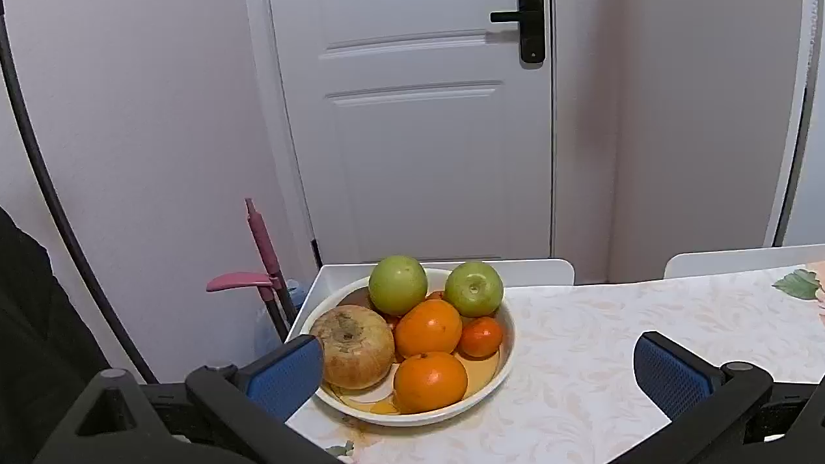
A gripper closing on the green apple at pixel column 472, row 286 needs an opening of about 2.0 in.
